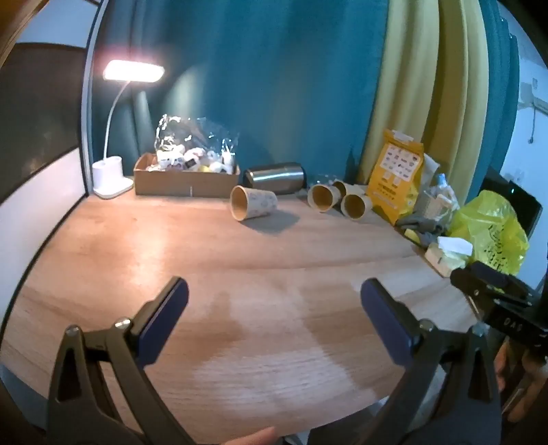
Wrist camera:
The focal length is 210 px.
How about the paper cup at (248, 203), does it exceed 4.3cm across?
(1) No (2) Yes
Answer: (2)
